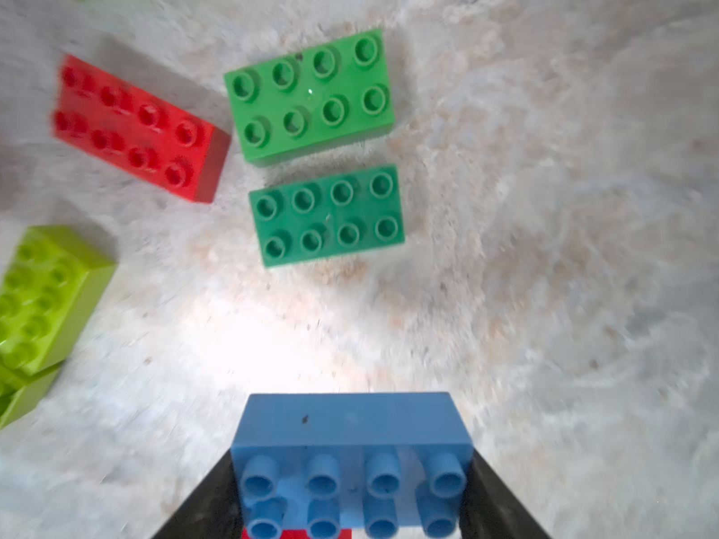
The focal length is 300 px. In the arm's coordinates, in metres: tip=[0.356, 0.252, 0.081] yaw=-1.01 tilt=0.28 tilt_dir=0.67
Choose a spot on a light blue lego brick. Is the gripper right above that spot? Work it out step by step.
Light blue lego brick: at (348, 462)
Where the gripper would land: (348, 456)
Offset right in the picture: about 0.000 m
Offset up in the picture: about 0.011 m
Picture right, in the arm's axes = (cos(yaw), sin(yaw)) = (cos(-1.01), sin(-1.01)) = (0.532, -0.847)
Picture up, in the arm's axes = (-sin(yaw), cos(yaw)) = (0.847, 0.532)
Move = offset right * picture right + offset up * picture up = 0.000 * (0.532, -0.847) + 0.011 * (0.847, 0.532) = (0.009, 0.006) m
Target = tip + move = (0.356, 0.252) + (0.009, 0.006) = (0.365, 0.258) m
Length of the move = sqrt(0.009^2 + 0.006^2) = 0.011 m
Lined up (within 0.02 m)? 0.011 < 0.02, so yes
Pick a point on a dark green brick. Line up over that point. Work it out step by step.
Dark green brick: at (327, 215)
Where the gripper would land: (348, 456)
Offset right in the picture: about -0.012 m
Offset up in the picture: about 0.070 m
Picture right, in the arm's axes = (cos(yaw), sin(yaw)) = (cos(-1.01), sin(-1.01)) = (0.532, -0.847)
Picture up, in the arm's axes = (-sin(yaw), cos(yaw)) = (0.847, 0.532)
Move = offset right * picture right + offset up * picture up = -0.012 * (0.532, -0.847) + 0.070 * (0.847, 0.532) = (0.053, 0.047) m
Target = tip + move = (0.356, 0.252) + (0.053, 0.047) = (0.409, 0.299) m
Length of the move = sqrt(0.053^2 + 0.047^2) = 0.071 m
Lined up already (within 0.02 m)? 0.071 >= 0.02, so no
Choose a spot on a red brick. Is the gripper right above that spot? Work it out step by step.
Red brick: at (136, 130)
Where the gripper would land: (348, 456)
Offset right in the picture: about -0.100 m
Offset up in the picture: about 0.105 m
Picture right, in the arm's axes = (cos(yaw), sin(yaw)) = (cos(-1.01), sin(-1.01)) = (0.532, -0.847)
Picture up, in the arm's axes = (-sin(yaw), cos(yaw)) = (0.847, 0.532)
Move = offset right * picture right + offset up * picture up = -0.100 * (0.532, -0.847) + 0.105 * (0.847, 0.532) = (0.036, 0.141) m
Target = tip + move = (0.356, 0.252) + (0.036, 0.141) = (0.392, 0.393) m
Length of the move = sqrt(0.036^2 + 0.141^2) = 0.146 m
Lined up (within 0.02 m)? 0.146 >= 0.02, so no
